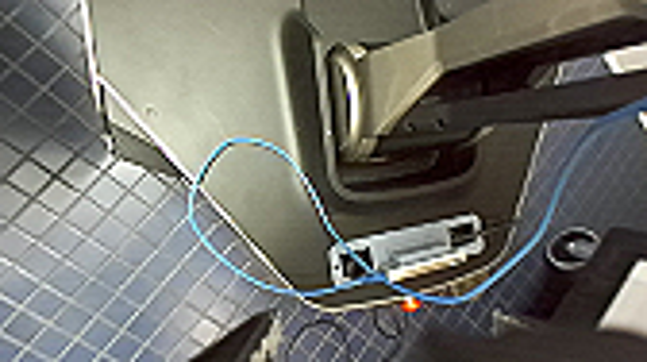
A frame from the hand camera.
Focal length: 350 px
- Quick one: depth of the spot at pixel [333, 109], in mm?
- 372 mm
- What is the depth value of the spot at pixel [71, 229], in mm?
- 611 mm
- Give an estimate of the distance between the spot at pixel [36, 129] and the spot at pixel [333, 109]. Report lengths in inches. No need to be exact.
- 21 in
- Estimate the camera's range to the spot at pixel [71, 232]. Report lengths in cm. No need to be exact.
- 61 cm
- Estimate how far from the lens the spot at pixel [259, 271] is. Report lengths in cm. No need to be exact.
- 73 cm
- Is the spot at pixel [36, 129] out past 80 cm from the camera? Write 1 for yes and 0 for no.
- 0
